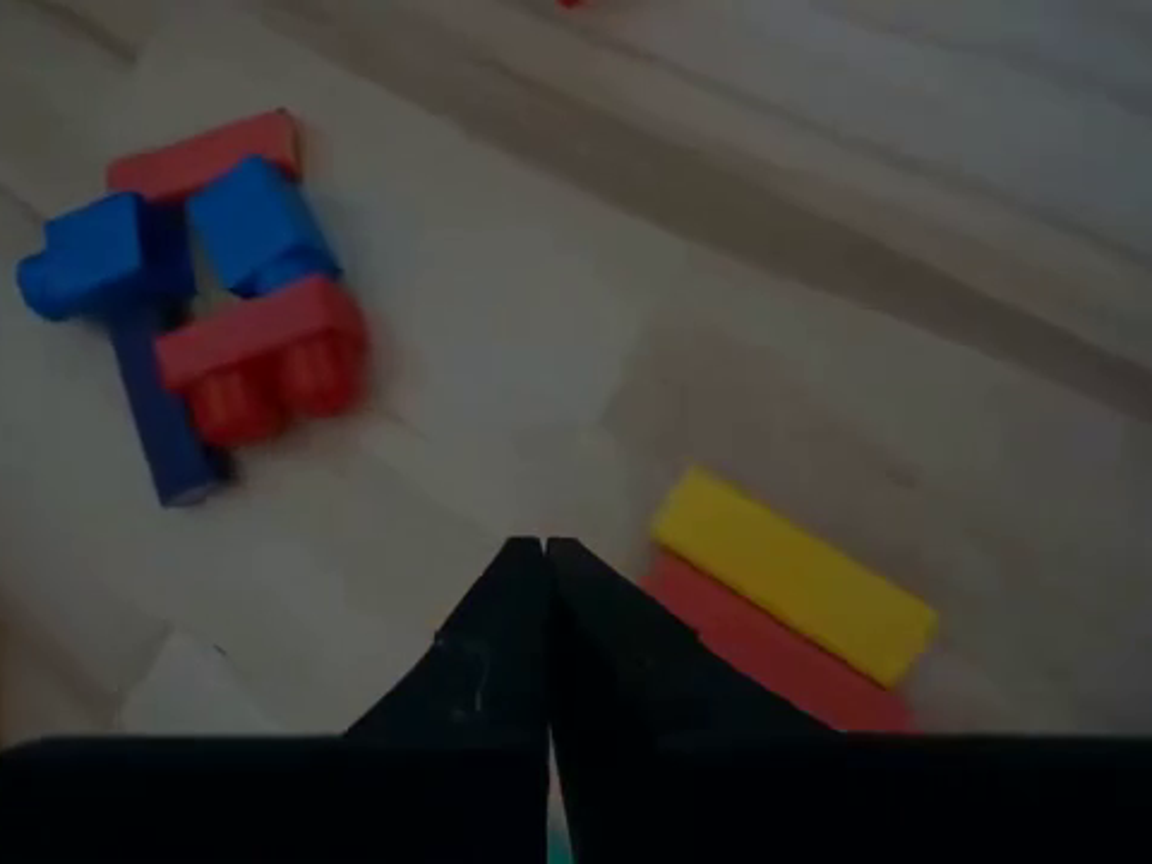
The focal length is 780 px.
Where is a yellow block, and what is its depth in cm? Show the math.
Position in the image: (802, 579)
Edge pixels: (771, 612), (816, 541)
Size in pixels = sqrt((816 - 771)**2 + (612 - 541)**2) = 84 px
Physical size ~ 2.3 cm
Depth = focal length * physical size / size in pixels = 780 * 2.3 / 84 = 21.4 cm
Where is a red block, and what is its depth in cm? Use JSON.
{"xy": [166, 171], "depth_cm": 29.1}
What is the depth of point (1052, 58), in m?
0.228
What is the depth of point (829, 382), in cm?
23.2
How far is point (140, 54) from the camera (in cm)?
32.2
